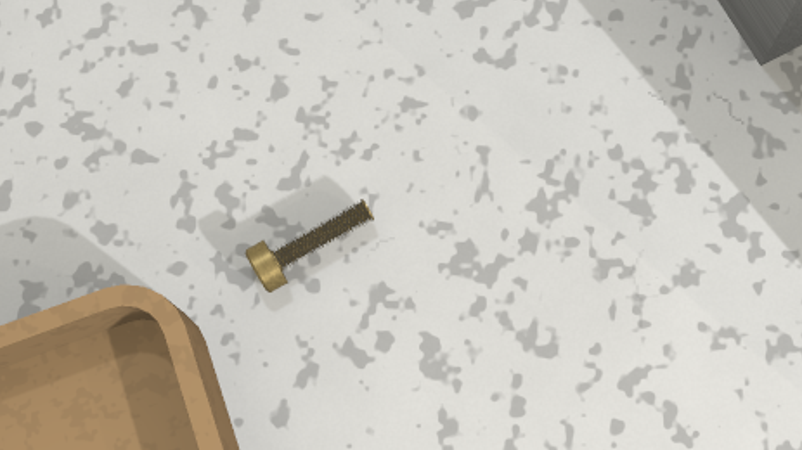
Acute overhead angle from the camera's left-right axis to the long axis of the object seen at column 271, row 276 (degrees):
30
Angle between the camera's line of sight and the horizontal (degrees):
74
